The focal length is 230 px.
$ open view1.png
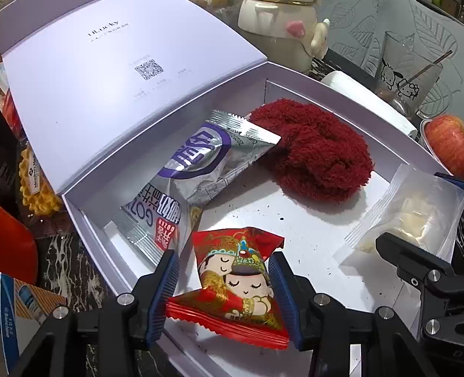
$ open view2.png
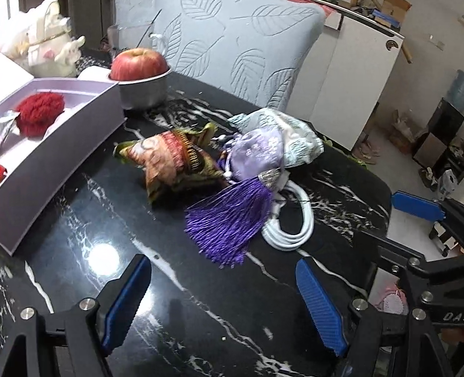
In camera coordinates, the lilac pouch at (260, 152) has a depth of 19 centimetres.
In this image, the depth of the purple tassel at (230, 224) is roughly 18 centimetres.
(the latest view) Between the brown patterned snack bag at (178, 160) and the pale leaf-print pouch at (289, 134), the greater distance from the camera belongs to the pale leaf-print pouch.
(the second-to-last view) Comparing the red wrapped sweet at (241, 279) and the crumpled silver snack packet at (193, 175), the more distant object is the crumpled silver snack packet.
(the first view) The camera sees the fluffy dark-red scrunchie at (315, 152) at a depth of 14 centimetres.
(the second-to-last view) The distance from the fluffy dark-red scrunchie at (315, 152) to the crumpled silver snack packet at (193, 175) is 8 centimetres.
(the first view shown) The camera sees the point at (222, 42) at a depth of 19 centimetres.
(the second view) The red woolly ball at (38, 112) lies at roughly 20 centimetres from the camera.
